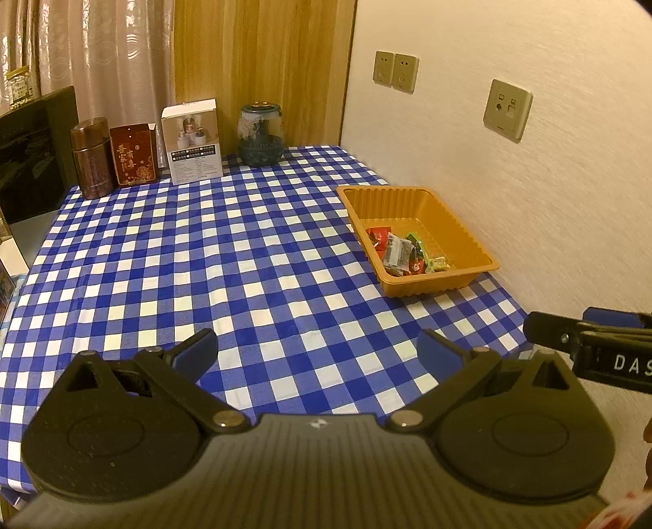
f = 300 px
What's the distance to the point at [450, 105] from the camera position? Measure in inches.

The depth is 20.1 in.

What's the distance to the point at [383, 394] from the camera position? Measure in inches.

The depth is 12.8 in.

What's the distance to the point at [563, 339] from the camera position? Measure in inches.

The depth is 4.8 in.

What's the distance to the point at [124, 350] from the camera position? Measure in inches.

The depth is 13.1 in.

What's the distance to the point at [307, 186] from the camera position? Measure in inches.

The depth is 28.1 in.

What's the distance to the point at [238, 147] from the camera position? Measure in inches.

The depth is 30.1 in.

